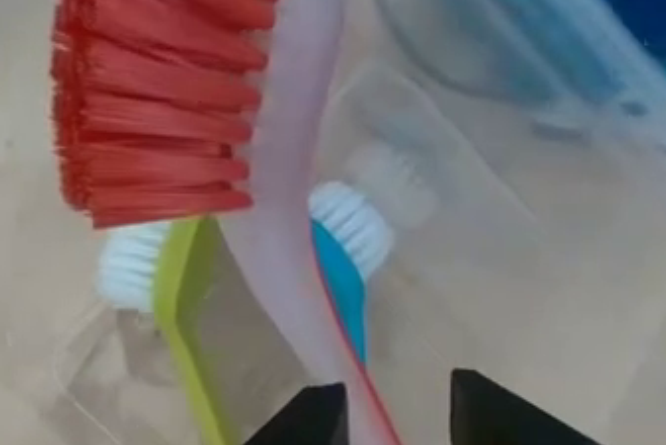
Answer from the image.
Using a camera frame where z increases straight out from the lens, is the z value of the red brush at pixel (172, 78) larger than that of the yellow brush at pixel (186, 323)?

No

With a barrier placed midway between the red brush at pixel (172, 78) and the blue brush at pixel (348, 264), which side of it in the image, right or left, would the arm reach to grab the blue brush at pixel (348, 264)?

Right

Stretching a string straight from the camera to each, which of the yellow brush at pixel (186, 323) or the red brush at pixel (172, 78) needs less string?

The red brush

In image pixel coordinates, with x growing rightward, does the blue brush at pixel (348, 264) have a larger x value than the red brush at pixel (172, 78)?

Yes

